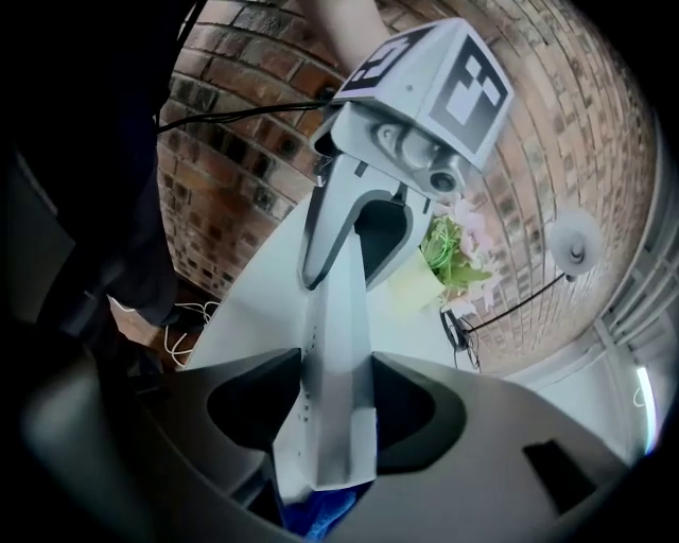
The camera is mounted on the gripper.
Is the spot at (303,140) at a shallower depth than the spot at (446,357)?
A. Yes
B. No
A.
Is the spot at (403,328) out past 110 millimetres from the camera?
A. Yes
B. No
A.
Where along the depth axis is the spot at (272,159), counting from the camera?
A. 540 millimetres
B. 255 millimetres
B.
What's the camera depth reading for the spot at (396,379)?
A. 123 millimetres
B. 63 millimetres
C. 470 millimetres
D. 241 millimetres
B.
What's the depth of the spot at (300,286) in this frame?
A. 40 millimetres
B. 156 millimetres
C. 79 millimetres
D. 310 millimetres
B.
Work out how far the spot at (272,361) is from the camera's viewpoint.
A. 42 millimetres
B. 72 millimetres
B.
